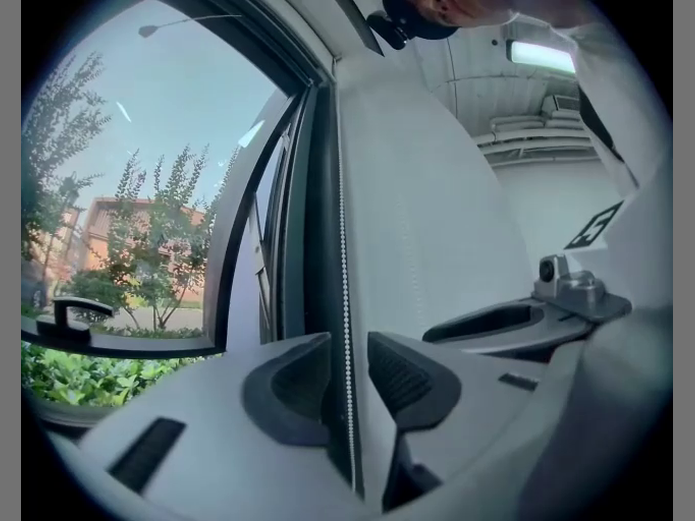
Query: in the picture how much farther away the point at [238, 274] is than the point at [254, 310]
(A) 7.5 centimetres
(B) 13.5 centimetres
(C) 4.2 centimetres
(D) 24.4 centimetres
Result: (C)
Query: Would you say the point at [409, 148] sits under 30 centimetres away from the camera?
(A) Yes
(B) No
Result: (A)
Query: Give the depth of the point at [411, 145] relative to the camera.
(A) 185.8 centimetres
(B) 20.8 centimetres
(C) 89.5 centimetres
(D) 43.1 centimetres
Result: (B)
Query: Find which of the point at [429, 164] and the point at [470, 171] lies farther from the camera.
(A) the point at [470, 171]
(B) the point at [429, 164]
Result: (B)
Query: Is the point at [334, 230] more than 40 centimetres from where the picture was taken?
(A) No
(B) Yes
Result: (A)
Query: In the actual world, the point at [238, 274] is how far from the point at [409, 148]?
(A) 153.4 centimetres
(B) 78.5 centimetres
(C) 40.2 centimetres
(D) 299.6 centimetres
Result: (C)
